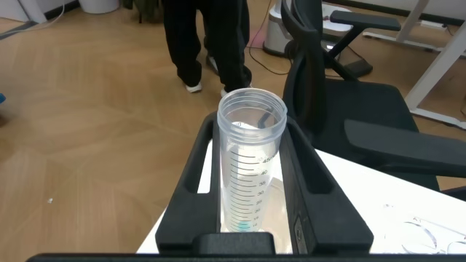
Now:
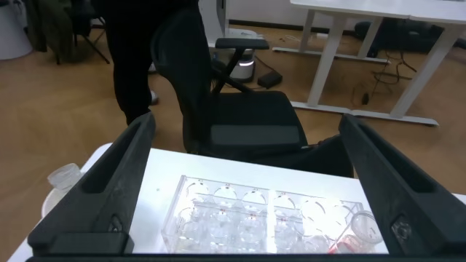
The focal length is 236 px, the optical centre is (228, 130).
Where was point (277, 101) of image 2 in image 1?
[388, 97]
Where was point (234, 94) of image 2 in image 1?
[334, 80]
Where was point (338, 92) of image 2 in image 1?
[444, 96]
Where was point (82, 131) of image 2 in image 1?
[156, 92]
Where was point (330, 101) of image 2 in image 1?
[430, 106]
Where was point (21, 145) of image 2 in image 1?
[103, 96]
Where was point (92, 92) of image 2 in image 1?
[168, 55]
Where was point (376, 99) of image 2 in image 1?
out of view
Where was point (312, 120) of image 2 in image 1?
hidden
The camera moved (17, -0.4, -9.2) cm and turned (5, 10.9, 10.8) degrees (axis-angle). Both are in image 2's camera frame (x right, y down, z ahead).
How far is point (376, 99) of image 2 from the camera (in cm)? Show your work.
In image 1: out of view, so can't triangulate
Estimated depth ≈ 186.4 cm
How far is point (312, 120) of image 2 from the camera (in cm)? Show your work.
In image 1: hidden, so can't triangulate
Estimated depth ≈ 163.3 cm
